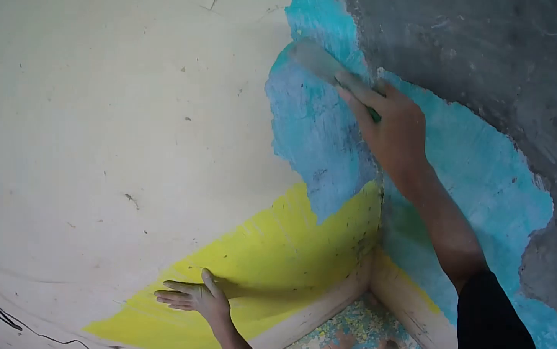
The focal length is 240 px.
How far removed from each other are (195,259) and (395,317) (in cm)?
144.0

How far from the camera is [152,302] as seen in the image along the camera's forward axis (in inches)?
15.91

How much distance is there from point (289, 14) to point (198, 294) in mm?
521

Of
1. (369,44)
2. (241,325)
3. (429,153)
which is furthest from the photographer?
(241,325)

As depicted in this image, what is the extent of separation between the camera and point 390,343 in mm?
1106

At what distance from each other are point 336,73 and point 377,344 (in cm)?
159.8

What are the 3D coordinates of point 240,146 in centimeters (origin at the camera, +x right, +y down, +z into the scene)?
(-5.2, -3.9, 32.4)

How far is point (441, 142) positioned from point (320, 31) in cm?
26.8

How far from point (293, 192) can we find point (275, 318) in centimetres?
62.2

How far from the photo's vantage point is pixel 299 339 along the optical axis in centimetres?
127.7

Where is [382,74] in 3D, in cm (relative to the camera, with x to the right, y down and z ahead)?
(18.3, -17.2, 35.4)

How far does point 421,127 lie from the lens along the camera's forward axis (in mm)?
235

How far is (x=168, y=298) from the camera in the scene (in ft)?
1.33

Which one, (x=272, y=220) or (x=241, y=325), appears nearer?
(x=272, y=220)

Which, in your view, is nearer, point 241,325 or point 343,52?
point 343,52

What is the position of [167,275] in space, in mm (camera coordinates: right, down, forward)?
(-210, 194, 386)

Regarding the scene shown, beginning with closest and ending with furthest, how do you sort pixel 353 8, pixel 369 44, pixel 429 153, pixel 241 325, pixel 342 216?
pixel 353 8 < pixel 369 44 < pixel 429 153 < pixel 342 216 < pixel 241 325

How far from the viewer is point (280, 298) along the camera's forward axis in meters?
0.69

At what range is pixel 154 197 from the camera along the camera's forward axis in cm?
29.4

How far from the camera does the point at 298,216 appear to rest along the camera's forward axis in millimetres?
483

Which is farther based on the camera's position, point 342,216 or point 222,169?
point 342,216

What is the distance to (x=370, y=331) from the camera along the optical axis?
1201 mm

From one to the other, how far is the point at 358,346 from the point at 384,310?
312 mm
